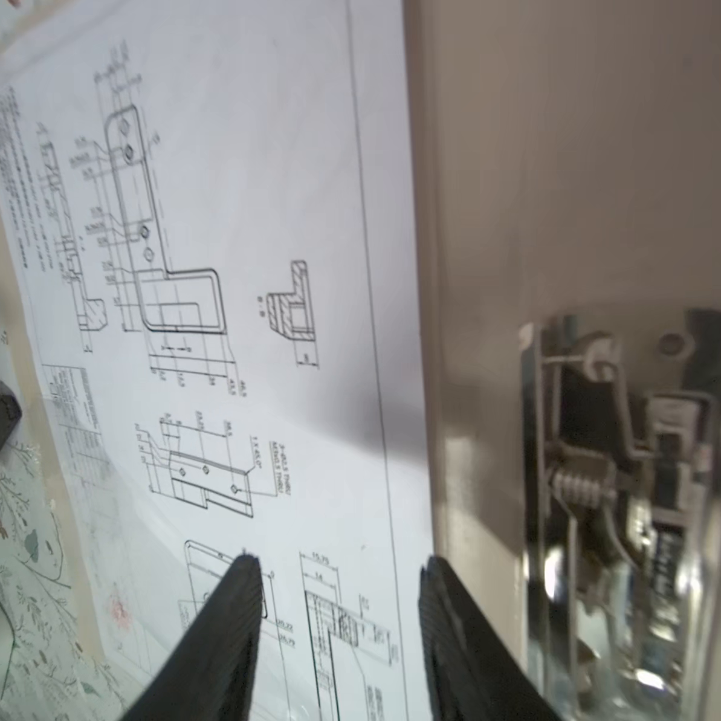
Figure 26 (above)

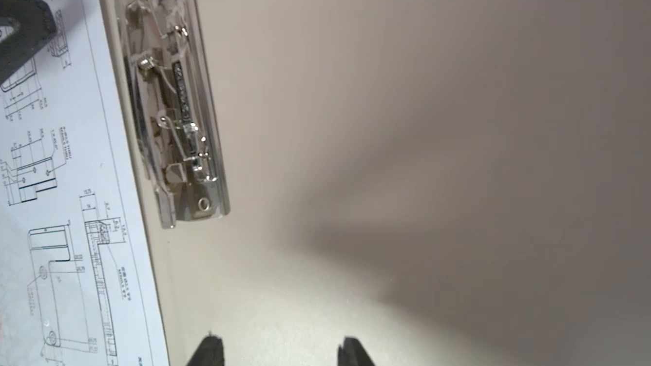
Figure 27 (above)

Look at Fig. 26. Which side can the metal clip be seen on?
right
